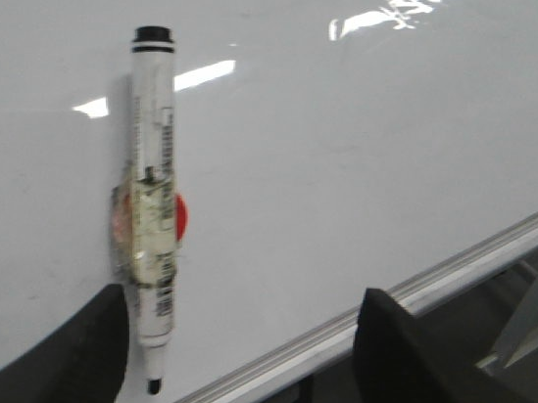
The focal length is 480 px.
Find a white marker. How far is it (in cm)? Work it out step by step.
Position in the image: (153, 204)
Endpoints: (153, 26), (153, 393)
Span in the image = 393 - 26 = 367 px
Actual span ≈ 13.9 cm
Distance from the camera = focal length × actual span / span in the image = 480 × 13.9 / 367 = 18.2 cm
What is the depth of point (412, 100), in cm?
24.8
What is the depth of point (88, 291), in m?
0.20
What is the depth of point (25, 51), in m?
0.18
